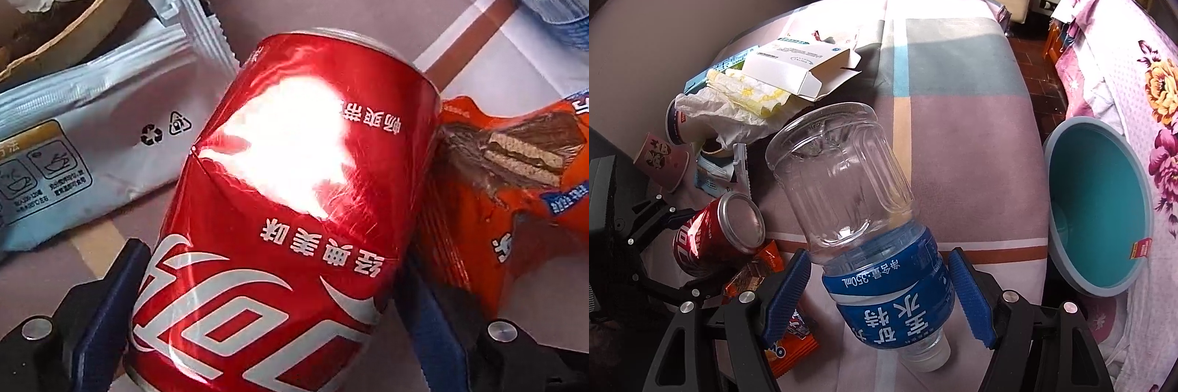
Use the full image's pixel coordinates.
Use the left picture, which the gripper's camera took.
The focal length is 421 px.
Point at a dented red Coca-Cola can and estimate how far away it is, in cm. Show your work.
Location: (279, 216)
Endpoints: (175, 191), (396, 273)
Size in pixels = √((396 - 175)² + (273 - 191)²) = 236 px
True size ≈ 5.3 cm
Distance = focal length · true size / size in pixels = 421 · 5.3 / 236 = 9.5 cm
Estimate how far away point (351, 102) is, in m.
0.094
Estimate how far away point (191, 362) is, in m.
0.077
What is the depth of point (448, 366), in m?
0.070
